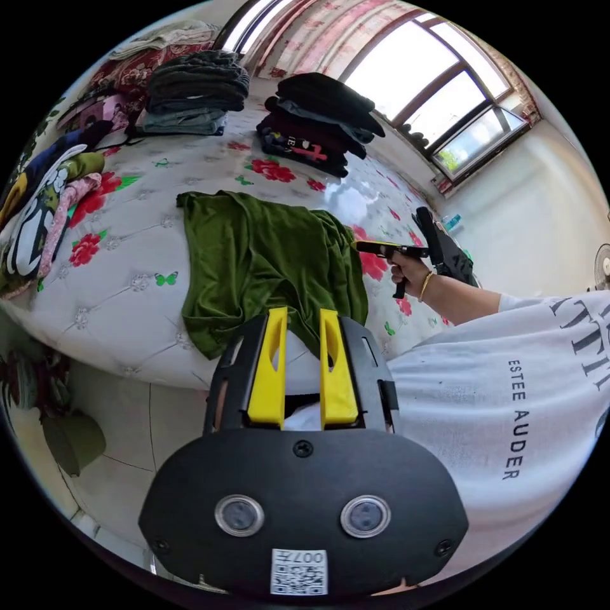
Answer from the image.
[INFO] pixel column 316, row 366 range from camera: 12.2 inches.
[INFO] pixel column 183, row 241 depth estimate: 11.1 inches.
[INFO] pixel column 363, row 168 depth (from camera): 38.5 inches.
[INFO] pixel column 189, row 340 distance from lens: 9.1 inches.
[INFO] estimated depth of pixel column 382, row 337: 16.4 inches.
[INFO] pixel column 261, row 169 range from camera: 18.6 inches.
